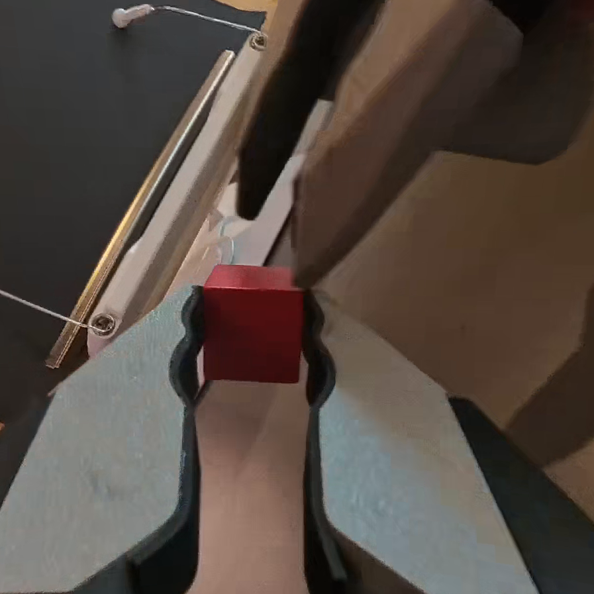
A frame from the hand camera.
- Report the depth value at the spot at [295, 114]. I need it in cm.
- The camera sees the spot at [295, 114] at a depth of 14.8 centimetres.
- ok so the spot at [46, 287] and the spot at [506, 223], which one is further away from the camera in this shot
- In terms of distance to the camera, between the spot at [46, 287] and the spot at [506, 223] the larger belongs to the spot at [46, 287].
- Tell me how far into the scene the spot at [379, 491] sits, measured from the camera. I need it in cm.
- In camera coordinates, the spot at [379, 491] has a depth of 7.6 centimetres.
